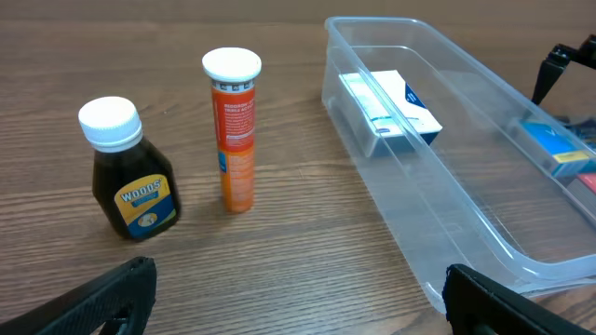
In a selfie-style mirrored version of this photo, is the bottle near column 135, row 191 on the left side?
no

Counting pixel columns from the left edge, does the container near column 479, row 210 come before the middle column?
no

